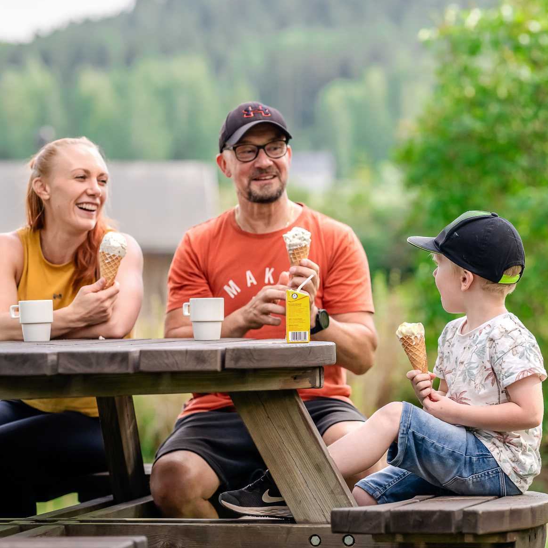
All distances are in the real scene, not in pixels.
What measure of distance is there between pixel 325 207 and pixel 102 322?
32.5 metres

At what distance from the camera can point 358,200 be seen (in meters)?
34.9

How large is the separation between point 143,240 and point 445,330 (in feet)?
72.2

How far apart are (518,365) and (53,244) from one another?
1.96 meters

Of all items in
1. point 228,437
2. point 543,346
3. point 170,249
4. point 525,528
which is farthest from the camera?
point 170,249

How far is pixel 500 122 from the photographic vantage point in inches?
303

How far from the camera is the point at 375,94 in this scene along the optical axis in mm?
69074

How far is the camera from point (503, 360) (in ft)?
8.13

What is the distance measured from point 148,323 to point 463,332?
625 cm

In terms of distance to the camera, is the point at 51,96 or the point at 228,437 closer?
the point at 228,437

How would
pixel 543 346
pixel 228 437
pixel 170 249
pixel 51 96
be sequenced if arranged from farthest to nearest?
pixel 51 96 → pixel 170 249 → pixel 543 346 → pixel 228 437

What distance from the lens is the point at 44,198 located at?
358 cm

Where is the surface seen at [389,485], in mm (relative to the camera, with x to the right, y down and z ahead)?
(346, 635, 2636)

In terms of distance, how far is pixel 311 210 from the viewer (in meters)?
3.86

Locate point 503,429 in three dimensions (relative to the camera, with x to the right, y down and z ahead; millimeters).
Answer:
(641, 434, 2446)

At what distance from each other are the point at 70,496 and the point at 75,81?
57715 millimetres

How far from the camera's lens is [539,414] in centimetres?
243

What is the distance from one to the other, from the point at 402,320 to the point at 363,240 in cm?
2081

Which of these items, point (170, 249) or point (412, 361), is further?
point (170, 249)

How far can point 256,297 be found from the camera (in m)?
3.11

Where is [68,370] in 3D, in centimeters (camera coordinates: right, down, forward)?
(-52, 24, 223)

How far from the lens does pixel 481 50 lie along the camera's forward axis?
25.7 feet

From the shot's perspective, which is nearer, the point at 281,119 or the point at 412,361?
the point at 412,361
